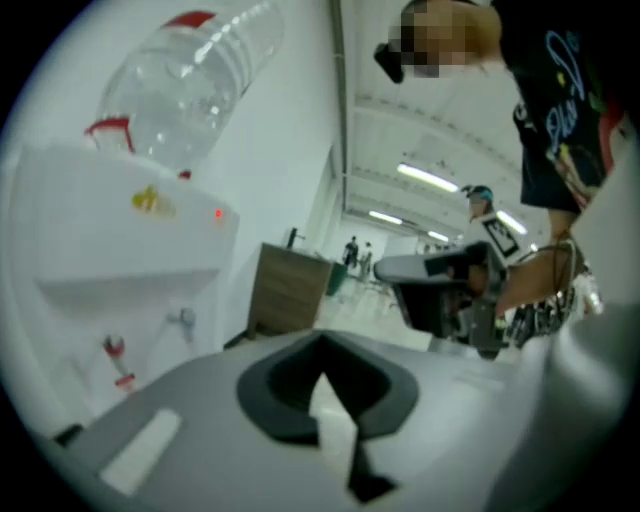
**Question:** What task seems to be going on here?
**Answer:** It looks like hand-held grippers are being used near a water dispenser, perhaps to get some water.

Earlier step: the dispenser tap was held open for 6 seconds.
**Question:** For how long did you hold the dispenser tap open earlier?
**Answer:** 6 seconds

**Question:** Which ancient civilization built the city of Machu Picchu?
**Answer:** Machu Picchu was built by the Inca civilization in the 15th century.

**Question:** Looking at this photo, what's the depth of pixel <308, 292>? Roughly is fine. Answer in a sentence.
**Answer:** It's about 0.9 meters away.

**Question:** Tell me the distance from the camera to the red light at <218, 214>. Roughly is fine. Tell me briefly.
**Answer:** 0.2 meters or so.

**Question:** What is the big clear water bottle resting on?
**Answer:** The white water dispenser

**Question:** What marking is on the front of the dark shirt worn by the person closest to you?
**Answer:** Light blue cursive-style lettering

